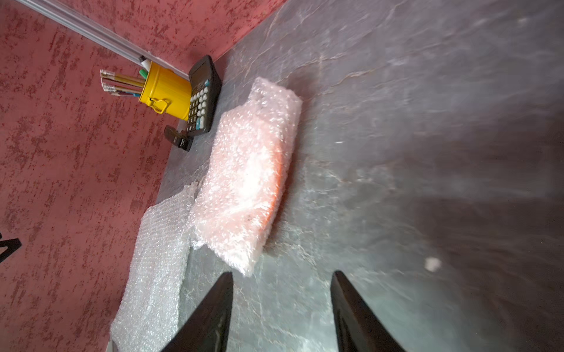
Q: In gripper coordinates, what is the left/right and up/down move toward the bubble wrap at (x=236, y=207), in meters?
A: Left 0.044 m; down 0.029 m
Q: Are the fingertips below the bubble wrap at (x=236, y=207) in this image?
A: Yes
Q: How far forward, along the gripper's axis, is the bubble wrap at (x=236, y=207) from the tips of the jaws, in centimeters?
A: 9.8 cm
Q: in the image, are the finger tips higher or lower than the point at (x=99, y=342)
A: Higher
